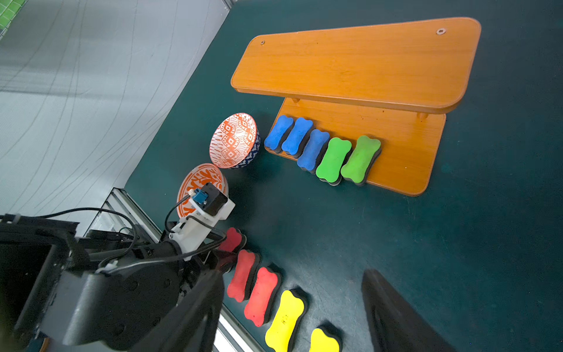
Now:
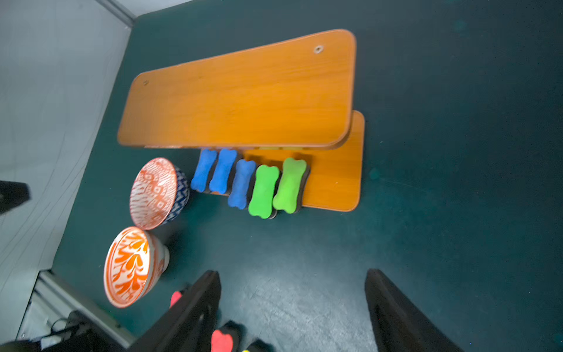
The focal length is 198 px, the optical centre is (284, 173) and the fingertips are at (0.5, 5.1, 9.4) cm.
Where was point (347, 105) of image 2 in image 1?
[465, 78]
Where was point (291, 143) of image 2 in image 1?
[402, 102]
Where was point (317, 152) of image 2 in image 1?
[391, 137]
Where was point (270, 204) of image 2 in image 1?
[338, 171]
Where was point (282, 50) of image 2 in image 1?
[403, 29]
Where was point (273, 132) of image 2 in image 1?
[385, 91]
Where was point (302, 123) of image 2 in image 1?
[415, 87]
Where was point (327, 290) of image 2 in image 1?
[374, 261]
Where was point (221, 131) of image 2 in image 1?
[332, 86]
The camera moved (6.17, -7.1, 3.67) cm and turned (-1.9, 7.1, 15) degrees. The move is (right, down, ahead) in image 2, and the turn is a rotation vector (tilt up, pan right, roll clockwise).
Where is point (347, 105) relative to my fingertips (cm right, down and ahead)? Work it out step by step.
In image 1: (465, 78)
Lens distortion: small
Without the rotation = (465, 78) rotated by (1.9, -7.1, -15) degrees = (399, 41)
Parallax in y = 41 - 105 = -64 px
Pixels from centre = 41 - 173 = -132 px
Depth = (focal length · move down - pixels from centre · move ahead) / parallax = (198 · (-7.1) - (-132) · 3.67) / (-64) = (-1405.8 - (-484.44)) / (-64) = -921.36 / (-64) = 14.4 cm
Right of the camera ≈ 4.7 cm
Down from the camera ≈ -4.6 cm
Offset = (right, down, depth) - fingertips = (4.7, -4.6, 14.4) - (0.5, 5.1, 9.4) = (4.2, -9.7, 5.0) cm
If I closed now, would that point be between the fingertips? no
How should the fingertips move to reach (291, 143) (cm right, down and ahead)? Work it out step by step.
In image 1: (402, 102)
Lens distortion: small
Without the rotation = (402, 102) rotated by (1.9, -7.1, -15) degrees = (351, 75)
Parallax in y = 75 - 143 = -68 px
Pixels from centre = 75 - 173 = -98 px
Depth = (focal length · move down - pixels from centre · move ahead) / parallax = (198 · (-7.1) - (-98) · 3.67) / (-68) = (-1405.8 - (-359.66)) / (-68) = -1046.14 / (-68) = 15.4 cm
Right of the camera = (x - centre x) · depth / focal length = (291 - 284) · 15.4 / 198 = 0.5 cm
Down from the camera = (y - centre y) · depth / focal length = (143 - 173) · 15.4 / 198 = -2.3 cm
Offset = (right, down, depth) - fingertips = (0.5, -2.3, 15.4) - (0.5, 5.1, 9.4) = (0.0, -7.4, 6.0) cm
If I closed now, would that point be between the fingertips? no
